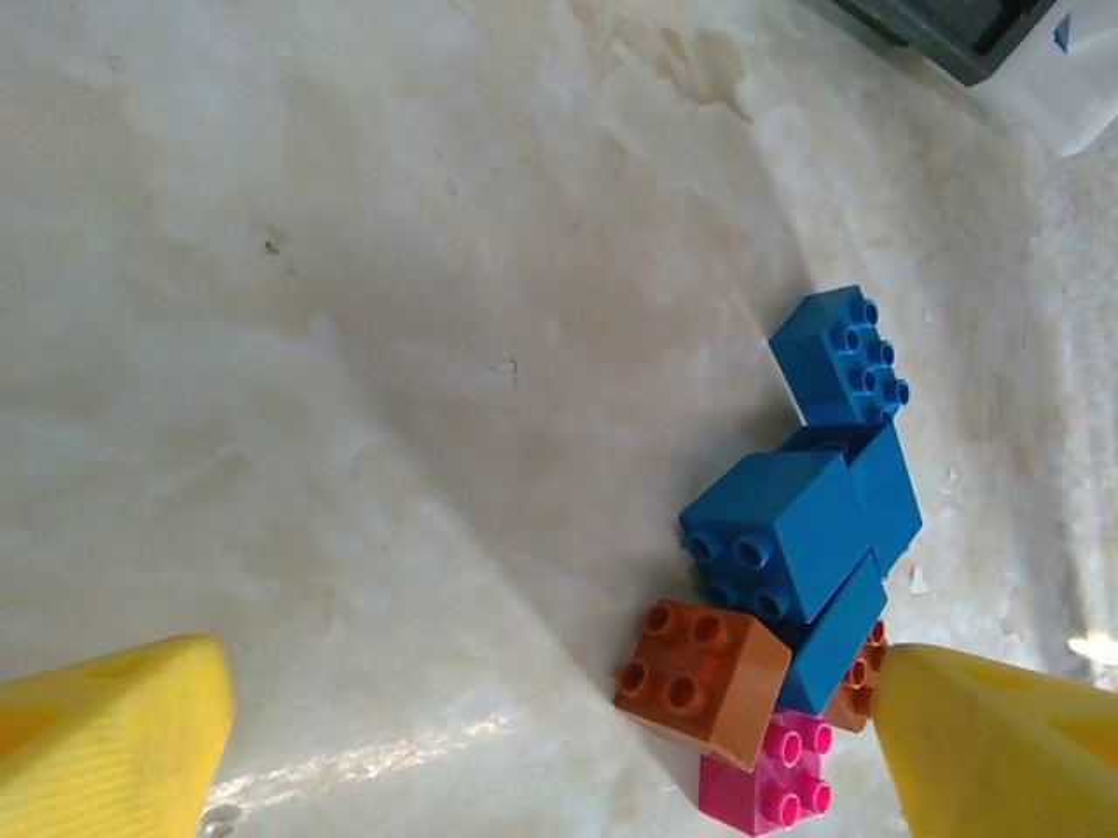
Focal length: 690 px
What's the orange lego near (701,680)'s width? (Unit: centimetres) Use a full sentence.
To grasp the orange lego near (701,680), the gripper must open about 3.6 centimetres.

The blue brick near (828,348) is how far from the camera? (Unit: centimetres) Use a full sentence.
Measured from the camera, the blue brick near (828,348) is 21.7 centimetres away.

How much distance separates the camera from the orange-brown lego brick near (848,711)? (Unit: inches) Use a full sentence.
The camera is separated from the orange-brown lego brick near (848,711) by 8.2 inches.

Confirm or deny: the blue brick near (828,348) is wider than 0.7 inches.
Yes.

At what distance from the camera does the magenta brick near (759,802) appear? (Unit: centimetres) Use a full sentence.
The distance from the camera to the magenta brick near (759,802) is 18.3 centimetres.

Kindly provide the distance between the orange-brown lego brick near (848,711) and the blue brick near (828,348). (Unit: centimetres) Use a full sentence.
The distance separating the orange-brown lego brick near (848,711) and the blue brick near (828,348) is roughly 11.2 centimetres.

